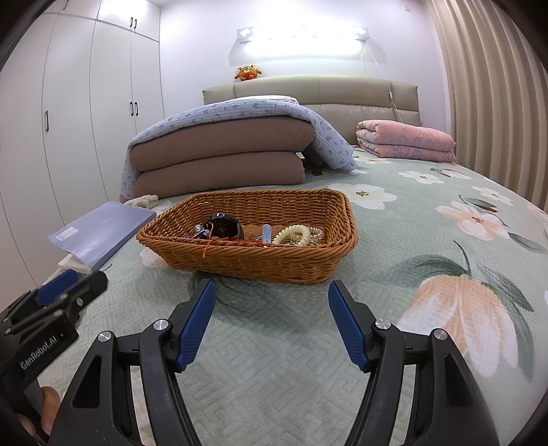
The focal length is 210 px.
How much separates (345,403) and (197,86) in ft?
7.209

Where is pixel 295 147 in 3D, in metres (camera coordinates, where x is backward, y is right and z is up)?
(-0.620, 0.067, 0.251)

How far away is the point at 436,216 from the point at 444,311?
0.278 metres

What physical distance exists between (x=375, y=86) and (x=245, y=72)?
3.606 feet

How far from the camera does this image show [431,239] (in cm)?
28.0

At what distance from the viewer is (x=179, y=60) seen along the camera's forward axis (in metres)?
1.417

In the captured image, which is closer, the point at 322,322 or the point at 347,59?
the point at 322,322

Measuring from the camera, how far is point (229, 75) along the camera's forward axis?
1509 mm

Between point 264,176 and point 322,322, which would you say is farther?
point 264,176

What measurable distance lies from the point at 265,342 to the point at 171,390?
144mm

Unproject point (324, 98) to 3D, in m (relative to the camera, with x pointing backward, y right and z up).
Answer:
(-1.399, 0.403, 1.019)

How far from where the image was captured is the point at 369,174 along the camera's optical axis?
693 millimetres

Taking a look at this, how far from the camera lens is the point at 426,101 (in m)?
1.364

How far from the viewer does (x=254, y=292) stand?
23.4 centimetres

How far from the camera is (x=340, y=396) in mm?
115

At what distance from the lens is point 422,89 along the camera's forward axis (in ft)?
4.316

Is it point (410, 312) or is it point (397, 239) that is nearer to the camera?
point (410, 312)
